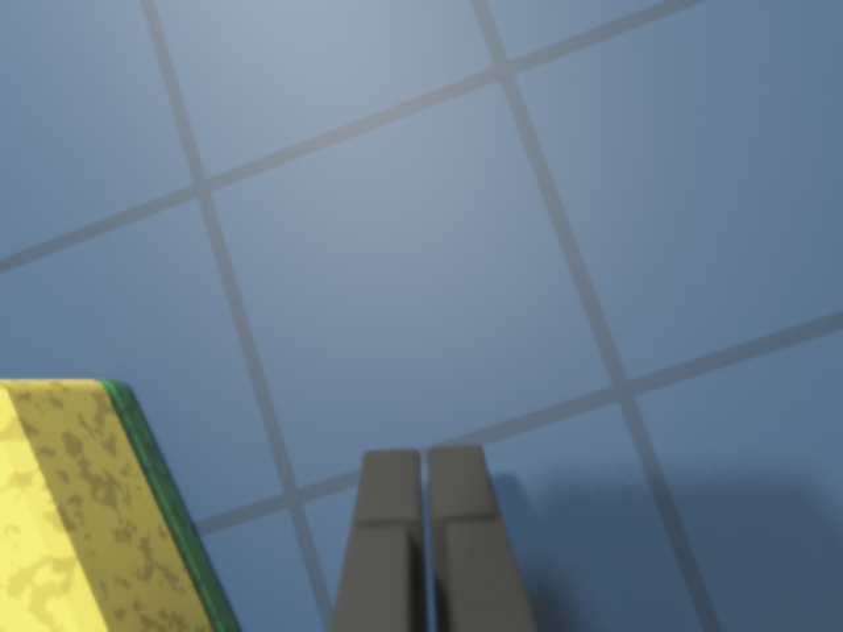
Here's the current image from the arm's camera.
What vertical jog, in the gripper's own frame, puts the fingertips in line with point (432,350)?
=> 1.5 cm up.
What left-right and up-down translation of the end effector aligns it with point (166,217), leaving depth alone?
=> 4.8 cm to the left, 3.5 cm up.
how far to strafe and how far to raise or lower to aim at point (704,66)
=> 4.8 cm to the right, 6.1 cm up.
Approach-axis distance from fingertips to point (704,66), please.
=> 4.0 cm.
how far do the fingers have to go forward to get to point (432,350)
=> 2.8 cm.
